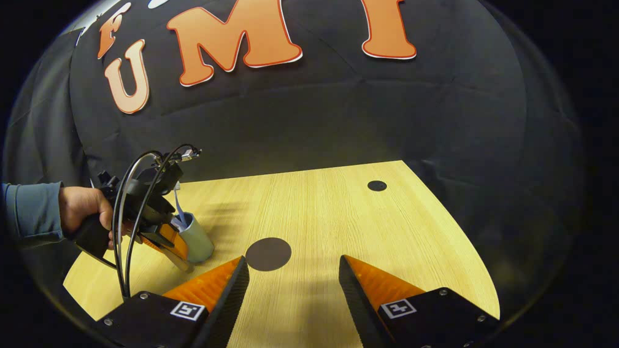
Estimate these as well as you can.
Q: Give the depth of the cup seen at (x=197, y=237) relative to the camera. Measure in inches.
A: Looks like 11.8 inches.
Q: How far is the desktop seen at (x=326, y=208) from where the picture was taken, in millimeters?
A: Close to 429 millimeters.
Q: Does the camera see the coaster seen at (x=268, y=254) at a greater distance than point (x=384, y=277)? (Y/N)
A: Y
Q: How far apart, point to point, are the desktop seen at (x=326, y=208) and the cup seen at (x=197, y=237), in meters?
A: Somewhere around 0.276 meters.
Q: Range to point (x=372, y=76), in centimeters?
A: Looks like 44.6 centimeters.
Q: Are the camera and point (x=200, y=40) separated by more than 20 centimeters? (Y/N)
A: Y
